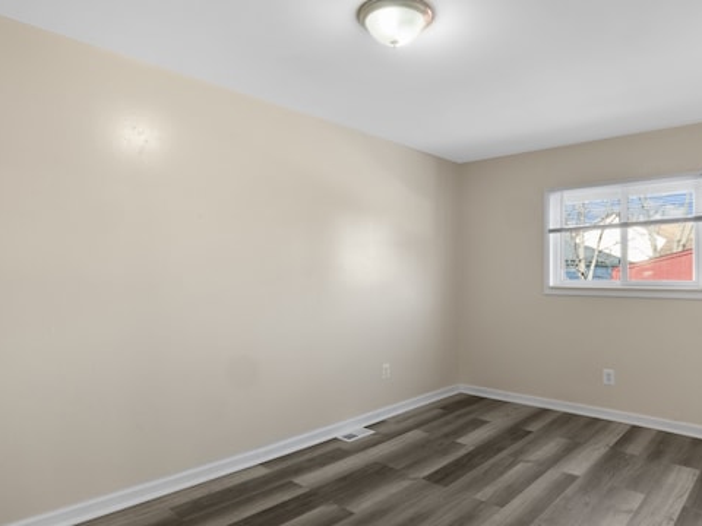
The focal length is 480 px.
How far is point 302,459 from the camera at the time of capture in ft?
10.3

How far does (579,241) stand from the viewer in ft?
13.7

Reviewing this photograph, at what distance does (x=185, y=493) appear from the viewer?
105 inches

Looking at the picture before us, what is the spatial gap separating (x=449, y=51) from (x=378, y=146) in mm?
1646

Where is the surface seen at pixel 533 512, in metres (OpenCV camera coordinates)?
(0.94, 1.29, 2.42)

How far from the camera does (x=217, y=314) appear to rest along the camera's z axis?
2.93 metres

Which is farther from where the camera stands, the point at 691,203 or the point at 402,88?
the point at 691,203

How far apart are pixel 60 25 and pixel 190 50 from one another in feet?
1.86

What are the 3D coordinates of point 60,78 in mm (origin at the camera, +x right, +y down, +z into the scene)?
(-1388, -887, 2342)

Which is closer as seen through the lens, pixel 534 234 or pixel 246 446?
pixel 246 446

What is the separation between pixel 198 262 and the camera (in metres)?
2.85

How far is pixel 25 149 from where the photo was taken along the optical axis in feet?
7.35

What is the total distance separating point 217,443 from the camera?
2.90 m

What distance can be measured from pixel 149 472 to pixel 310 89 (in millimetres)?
2395

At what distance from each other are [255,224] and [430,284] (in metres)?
2.06

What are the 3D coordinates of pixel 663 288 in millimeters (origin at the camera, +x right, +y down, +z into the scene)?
(2440, 200, 3624)

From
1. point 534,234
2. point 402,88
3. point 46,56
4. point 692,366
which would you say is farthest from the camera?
point 534,234

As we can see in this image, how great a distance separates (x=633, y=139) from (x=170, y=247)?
11.8 ft

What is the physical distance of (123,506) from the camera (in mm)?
2501

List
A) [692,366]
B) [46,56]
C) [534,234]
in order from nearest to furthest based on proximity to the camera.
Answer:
1. [46,56]
2. [692,366]
3. [534,234]

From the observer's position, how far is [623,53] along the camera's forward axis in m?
2.39

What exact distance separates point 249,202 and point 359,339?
1.44 m

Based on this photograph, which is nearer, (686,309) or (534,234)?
(686,309)
